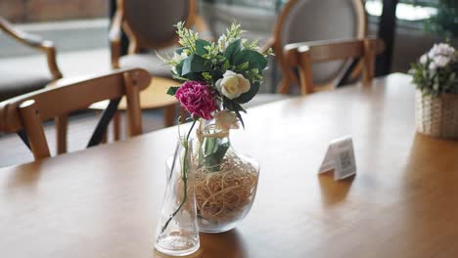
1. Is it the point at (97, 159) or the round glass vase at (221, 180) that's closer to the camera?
round glass vase at (221, 180)
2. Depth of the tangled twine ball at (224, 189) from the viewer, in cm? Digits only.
164.0
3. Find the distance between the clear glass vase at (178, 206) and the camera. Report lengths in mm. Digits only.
1612
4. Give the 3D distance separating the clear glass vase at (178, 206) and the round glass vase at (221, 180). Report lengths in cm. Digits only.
7.9
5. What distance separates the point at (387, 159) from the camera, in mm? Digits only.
2077
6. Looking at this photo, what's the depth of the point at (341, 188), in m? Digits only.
1.899
